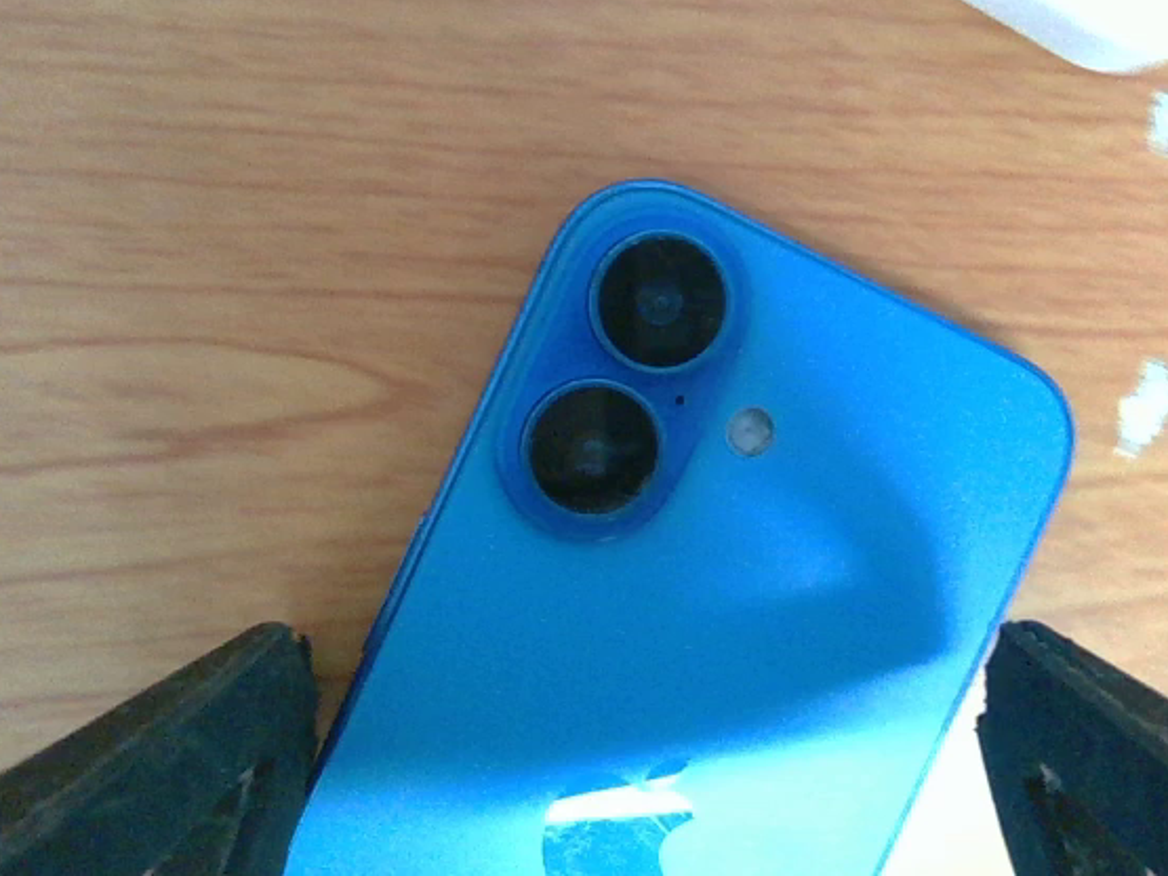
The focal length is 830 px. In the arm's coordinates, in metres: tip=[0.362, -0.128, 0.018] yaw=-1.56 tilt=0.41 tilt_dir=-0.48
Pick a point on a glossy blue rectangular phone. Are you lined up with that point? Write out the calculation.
Glossy blue rectangular phone: at (727, 603)
Going straight down, the gripper lands at: (641, 663)
Gap right in the image ~ 0.010 m
Gap up in the image ~ 0.007 m
Image right, in the arm's axes = (cos(yaw), sin(yaw)) = (cos(-1.56), sin(-1.56)) = (0.011, -1.000)
Image up, in the arm's axes = (-sin(yaw), cos(yaw)) = (1.000, 0.011)
Move = gap right * image right + gap up * image up = 0.010 * (0.011, -1.000) + 0.007 * (1.000, 0.011) = (0.007, -0.010) m
Target = tip + move = (0.362, -0.128) + (0.007, -0.010) = (0.369, -0.138) m
Distance to move = sqrt(0.007**2 + (-0.010)**2) = 0.012 m
Lined up (within 0.02 m)? 0.012 < 0.02, so yes
